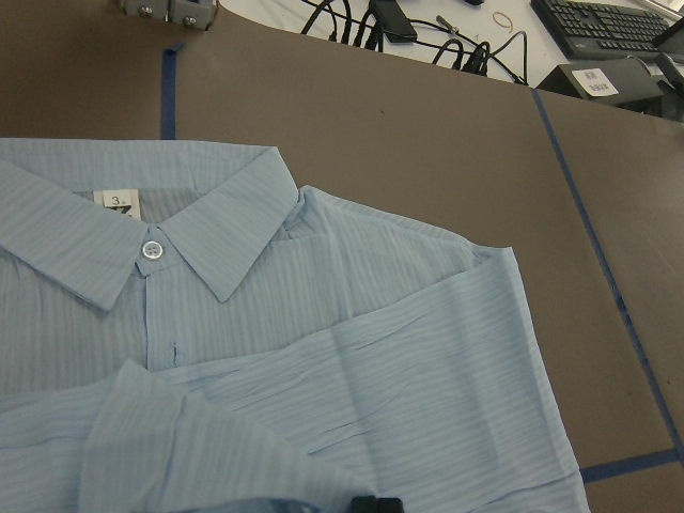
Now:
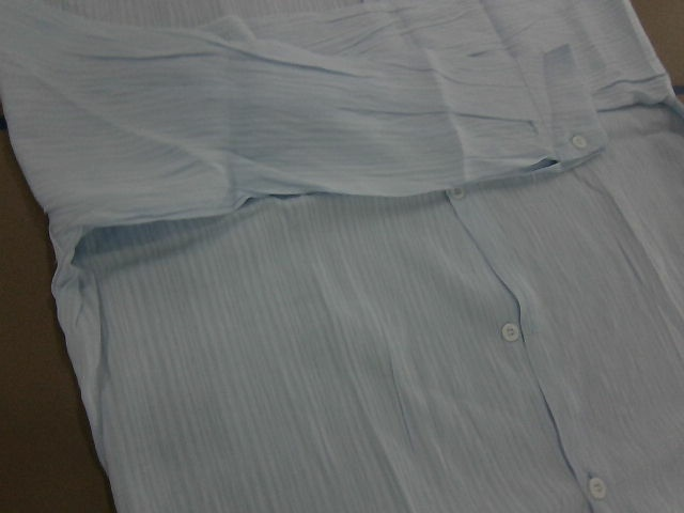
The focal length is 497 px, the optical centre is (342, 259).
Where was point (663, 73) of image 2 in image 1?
[573, 471]
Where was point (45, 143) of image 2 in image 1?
out of view
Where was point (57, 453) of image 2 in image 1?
out of view
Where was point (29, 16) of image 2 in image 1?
out of view
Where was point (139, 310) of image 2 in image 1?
out of view
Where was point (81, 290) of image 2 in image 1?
out of view
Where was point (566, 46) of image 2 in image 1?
[450, 423]
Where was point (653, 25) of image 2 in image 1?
[567, 370]
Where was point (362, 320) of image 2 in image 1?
out of view
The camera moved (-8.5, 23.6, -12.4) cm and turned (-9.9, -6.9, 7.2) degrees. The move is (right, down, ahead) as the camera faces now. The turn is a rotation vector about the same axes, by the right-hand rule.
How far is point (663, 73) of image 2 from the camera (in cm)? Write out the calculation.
Match in image 1: (573, 471)
Lens distortion: small
Without the rotation = (573, 471) rotated by (9.9, 6.9, -7.2) degrees = (656, 352)
Parallax in y = 352 − 73 = 279 px
Pixels from centre = 352 − 259 = 93 px
Depth = (focal length × move down − pixels from centre × move ahead) / parallax = (497 × 23.6 − 93 × (-12.4)) / 279 = (11729.2 − (-1153.2)) / 279 = 12882.4 / 279 = 46.2 cm
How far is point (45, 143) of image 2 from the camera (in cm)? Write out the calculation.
Match in image 1: out of view, so can't triangulate
Estimated depth ≈ 30.9 cm
